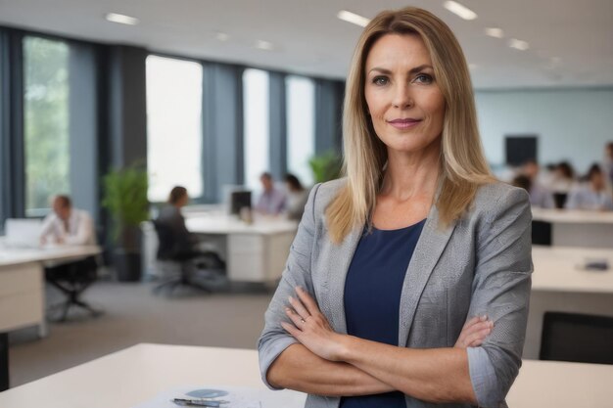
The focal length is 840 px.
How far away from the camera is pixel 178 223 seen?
10.1 m

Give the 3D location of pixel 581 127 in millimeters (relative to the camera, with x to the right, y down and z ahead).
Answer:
(7869, -2188, 24000)

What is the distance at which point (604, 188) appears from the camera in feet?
39.3

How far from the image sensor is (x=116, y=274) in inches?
468

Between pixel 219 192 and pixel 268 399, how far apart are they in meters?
13.1

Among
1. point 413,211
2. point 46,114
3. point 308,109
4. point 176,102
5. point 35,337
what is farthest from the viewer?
point 308,109

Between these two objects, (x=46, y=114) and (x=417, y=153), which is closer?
(x=417, y=153)

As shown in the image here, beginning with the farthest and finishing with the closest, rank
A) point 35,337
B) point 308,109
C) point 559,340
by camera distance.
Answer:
1. point 308,109
2. point 35,337
3. point 559,340

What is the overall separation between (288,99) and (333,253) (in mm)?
16514

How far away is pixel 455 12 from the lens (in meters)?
9.98

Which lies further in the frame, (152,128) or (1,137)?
(152,128)

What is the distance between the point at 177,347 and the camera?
128 inches

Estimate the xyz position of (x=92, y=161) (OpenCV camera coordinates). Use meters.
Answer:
(-3.14, -0.62, 12.31)

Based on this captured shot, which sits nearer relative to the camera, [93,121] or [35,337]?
[35,337]

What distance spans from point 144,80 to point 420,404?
11.6 metres

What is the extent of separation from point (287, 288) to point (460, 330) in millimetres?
445

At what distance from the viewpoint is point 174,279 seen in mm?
10695

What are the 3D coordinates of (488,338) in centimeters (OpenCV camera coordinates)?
(36, 26, 165)

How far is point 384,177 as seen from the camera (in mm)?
1959

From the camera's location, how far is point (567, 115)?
24016 millimetres

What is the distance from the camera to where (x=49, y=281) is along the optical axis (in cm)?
867

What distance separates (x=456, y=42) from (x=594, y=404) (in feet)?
4.39

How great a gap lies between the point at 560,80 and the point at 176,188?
46.2 ft
